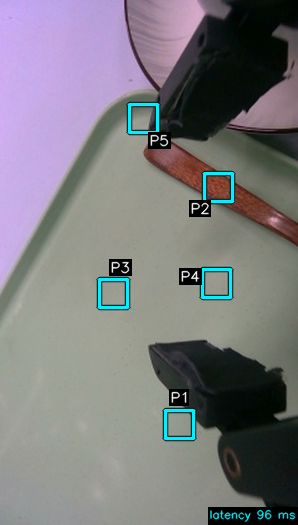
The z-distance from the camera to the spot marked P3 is one hundred seventy-five millimetres.
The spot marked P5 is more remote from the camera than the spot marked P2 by twenty-three millimetres.
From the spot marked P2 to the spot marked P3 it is ninety millimetres.
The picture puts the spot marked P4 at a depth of one hundred forty-eight millimetres.
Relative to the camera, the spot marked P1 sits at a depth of one hundred fifty-six millimetres.
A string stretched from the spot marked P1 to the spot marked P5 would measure one hundred eighty-six millimetres.
